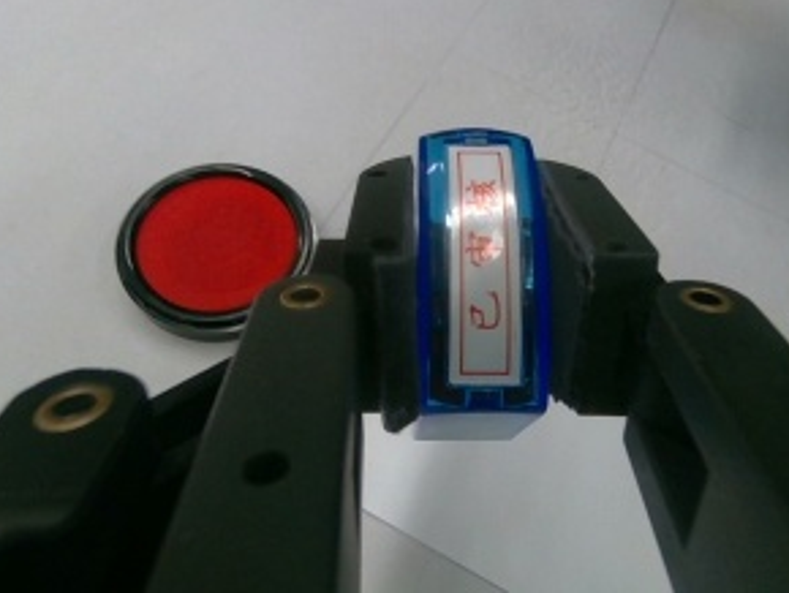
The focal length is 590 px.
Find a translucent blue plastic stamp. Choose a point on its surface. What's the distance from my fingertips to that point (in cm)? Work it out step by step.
Where the fingertips would meet: pixel (458, 241), depth ≈ 10.8 cm
Translucent blue plastic stamp: pixel (482, 246), depth ≈ 8.5 cm
Ahead = object depth - fingertip depth = 8.5 - 10.8 = -2.3 cm
Right of the fingertips ≈ 0.2 cm
Down from the fingertips ≈ 0.2 cm
Distance = sqrt(ahead^2 + right^2 + down^2) = sqrt((-2.3)^2 + 0.2^2 + 0.2^2) = 2.3 cm
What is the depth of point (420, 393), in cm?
8.9
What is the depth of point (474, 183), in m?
0.087
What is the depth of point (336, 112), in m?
0.263
